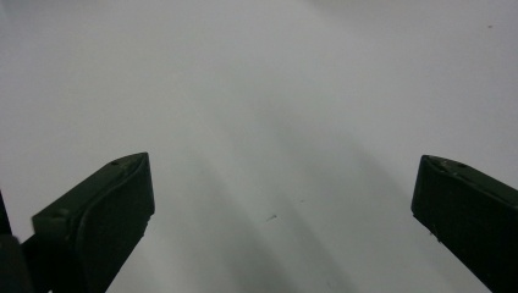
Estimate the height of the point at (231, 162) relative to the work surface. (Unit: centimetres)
~0.0cm
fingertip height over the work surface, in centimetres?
~4.4cm
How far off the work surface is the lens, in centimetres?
~14.8cm
